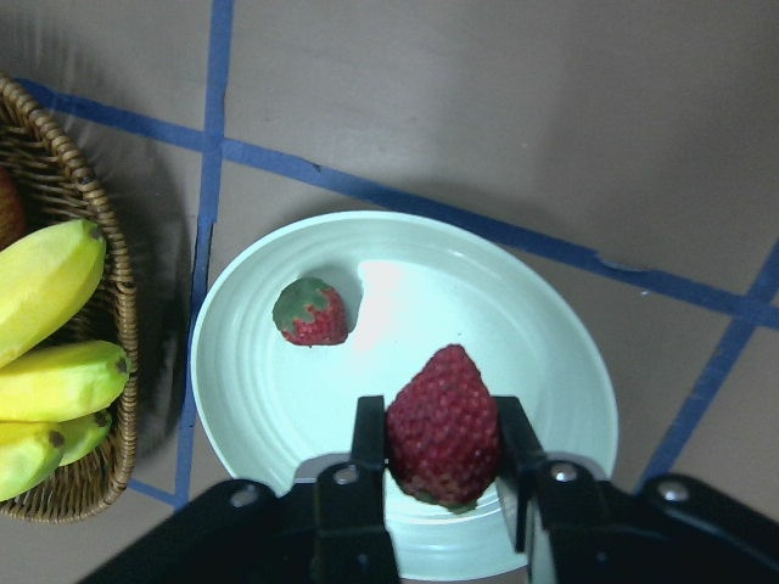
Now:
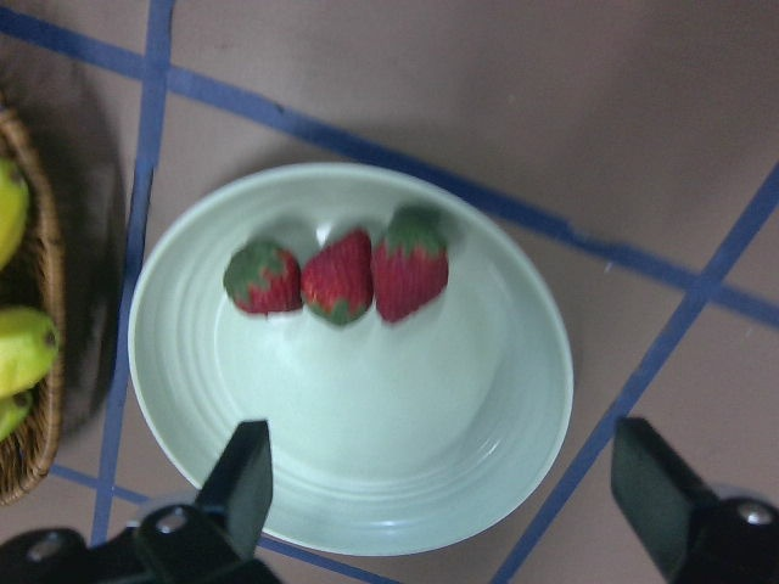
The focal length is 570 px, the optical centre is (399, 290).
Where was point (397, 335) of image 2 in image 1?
hidden
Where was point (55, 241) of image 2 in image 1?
[128, 285]
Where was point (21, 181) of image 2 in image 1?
[99, 238]
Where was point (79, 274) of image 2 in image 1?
[155, 315]
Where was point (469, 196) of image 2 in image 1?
[489, 235]
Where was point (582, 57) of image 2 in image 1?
[586, 101]
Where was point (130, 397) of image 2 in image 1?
[198, 420]
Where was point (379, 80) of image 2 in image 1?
[399, 134]
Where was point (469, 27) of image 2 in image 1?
[477, 81]
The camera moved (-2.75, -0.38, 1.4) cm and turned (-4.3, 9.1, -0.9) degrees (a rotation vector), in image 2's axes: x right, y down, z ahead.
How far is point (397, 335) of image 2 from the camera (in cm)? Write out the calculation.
In image 1: hidden, so can't triangulate
Depth by eye ≈ 25.5 cm
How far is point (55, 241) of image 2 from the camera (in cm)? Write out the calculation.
In image 1: (128, 285)
Lens distortion: small
Corrected for the turn = (128, 285) rotated by (4.3, -9.1, 0.9) degrees = (6, 234)
Shift in x = 6 - 55 = -49 px
Pixels from centre = 6 - 399 = -393 px
Depth = (focal length * move right - pixels from centre * move ahead) / shift = (570 * (-2.75) - (-393) * 1.4) / (-49) = (-1567.5 - (-550.2)) / (-49) = -1017.3 / (-49) = 20.8 cm
